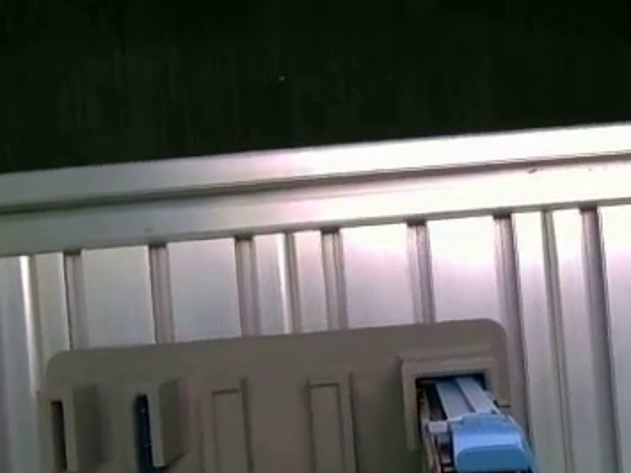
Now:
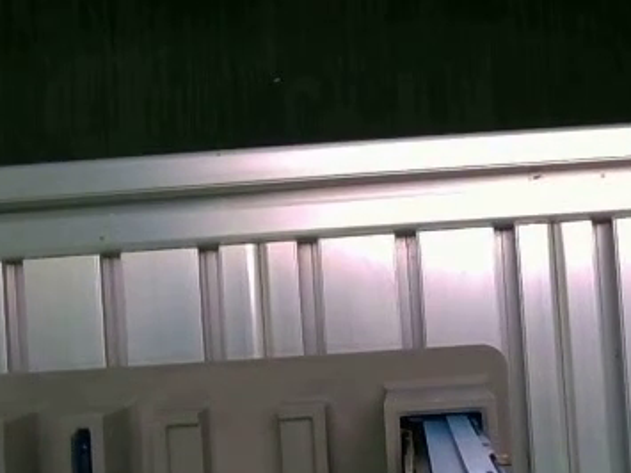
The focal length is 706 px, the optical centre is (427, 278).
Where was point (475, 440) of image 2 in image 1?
[481, 393]
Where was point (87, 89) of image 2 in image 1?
[99, 91]
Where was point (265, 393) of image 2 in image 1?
[296, 363]
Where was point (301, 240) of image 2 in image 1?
[324, 230]
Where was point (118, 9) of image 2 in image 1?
[127, 13]
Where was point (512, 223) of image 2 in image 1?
[510, 212]
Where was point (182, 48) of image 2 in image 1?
[189, 50]
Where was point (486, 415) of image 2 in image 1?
[489, 375]
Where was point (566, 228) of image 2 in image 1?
[557, 216]
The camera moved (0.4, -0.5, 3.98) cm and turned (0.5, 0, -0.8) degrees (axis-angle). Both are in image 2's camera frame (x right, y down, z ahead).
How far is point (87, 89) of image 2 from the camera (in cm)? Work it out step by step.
In image 1: (99, 91)
Lens distortion: small
Corrected for the turn = (99, 91) rotated by (-0.5, 0, 0.8) degrees = (102, 93)
Parallax in x = 102 - 87 = 15 px
Pixels from centre = 102 - 427 = -325 px
Depth = (focal length * move right - pixels from centre * move ahead) / parallax = (706 * 0.4 - (-325) * 3.98) / 15 = (282.4 - (-1293.5)) / 15 = 1575.9 / 15 = 105.1 cm
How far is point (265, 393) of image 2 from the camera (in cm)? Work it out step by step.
In image 1: (296, 363)
Lens distortion: small
Corrected for the turn = (296, 363) rotated by (-0.5, 0, 0.8) degrees = (295, 367)
Parallax in x = 295 - 265 = 30 px
Pixels from centre = 295 - 427 = -132 px
Depth = (focal length * move right - pixels from centre * move ahead) / parallax = (706 * 0.4 - (-132) * 3.98) / 30 = (282.4 - (-525.36)) / 30 = 807.76 / 30 = 26.9 cm
